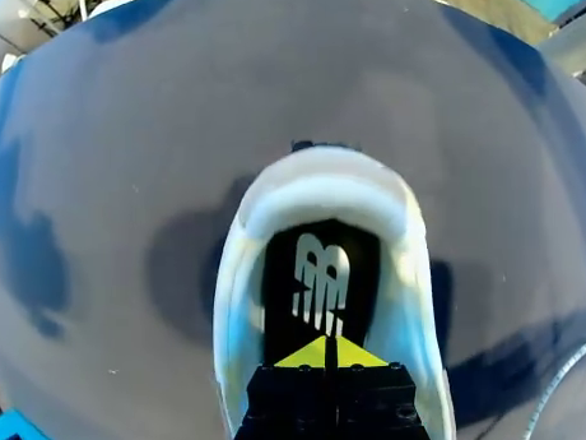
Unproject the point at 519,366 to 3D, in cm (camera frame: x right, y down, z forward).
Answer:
(21.4, 14.3, 16.2)

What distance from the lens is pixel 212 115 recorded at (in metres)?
0.186

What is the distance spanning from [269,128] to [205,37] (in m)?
0.117

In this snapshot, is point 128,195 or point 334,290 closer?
point 334,290

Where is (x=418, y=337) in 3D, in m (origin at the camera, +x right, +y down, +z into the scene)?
(0.048, 0.046, 0.089)

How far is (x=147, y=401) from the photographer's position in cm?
17.8

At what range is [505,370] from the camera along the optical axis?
16.3cm

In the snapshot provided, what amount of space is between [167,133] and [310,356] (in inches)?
7.31

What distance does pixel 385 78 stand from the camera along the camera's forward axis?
0.182 meters

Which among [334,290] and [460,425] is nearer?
[334,290]

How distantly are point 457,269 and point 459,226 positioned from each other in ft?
0.109

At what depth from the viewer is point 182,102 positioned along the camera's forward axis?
18.8 cm

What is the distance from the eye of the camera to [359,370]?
7.6 centimetres

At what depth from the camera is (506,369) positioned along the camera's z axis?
16.3cm

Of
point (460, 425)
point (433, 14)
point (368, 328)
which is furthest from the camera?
point (433, 14)

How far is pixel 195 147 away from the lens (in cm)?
18.6

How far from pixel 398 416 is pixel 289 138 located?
0.171 m

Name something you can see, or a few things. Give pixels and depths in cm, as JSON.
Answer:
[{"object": "black insole", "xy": [320, 273], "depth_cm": 12.3}]
